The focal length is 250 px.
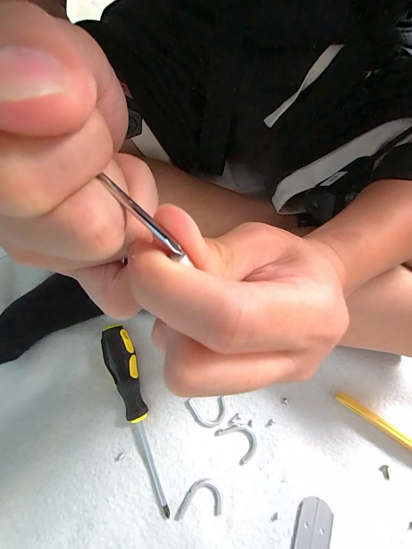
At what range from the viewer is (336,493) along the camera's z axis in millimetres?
265

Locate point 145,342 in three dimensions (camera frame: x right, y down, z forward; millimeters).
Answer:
(-77, 87, 313)

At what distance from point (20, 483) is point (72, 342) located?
142mm

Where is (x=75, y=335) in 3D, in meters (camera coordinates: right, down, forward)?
(-0.162, 0.076, 0.305)

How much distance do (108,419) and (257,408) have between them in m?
0.171

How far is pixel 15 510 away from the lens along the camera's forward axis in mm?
245

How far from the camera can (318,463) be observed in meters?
0.274

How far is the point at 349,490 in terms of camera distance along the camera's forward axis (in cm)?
26.7

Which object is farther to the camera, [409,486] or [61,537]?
[409,486]

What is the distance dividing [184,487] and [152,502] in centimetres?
3.5

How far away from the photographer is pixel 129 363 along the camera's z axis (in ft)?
0.911

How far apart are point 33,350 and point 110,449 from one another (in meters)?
0.144

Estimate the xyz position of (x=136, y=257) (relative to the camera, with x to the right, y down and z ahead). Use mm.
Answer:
(-19, -5, 68)

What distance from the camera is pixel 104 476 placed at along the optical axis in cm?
26.2

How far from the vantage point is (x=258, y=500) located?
26.5 centimetres

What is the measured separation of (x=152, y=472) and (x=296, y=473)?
15.8 cm

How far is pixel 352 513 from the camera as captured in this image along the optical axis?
0.261 m

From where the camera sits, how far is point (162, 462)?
0.879 feet

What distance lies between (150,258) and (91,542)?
34.1cm
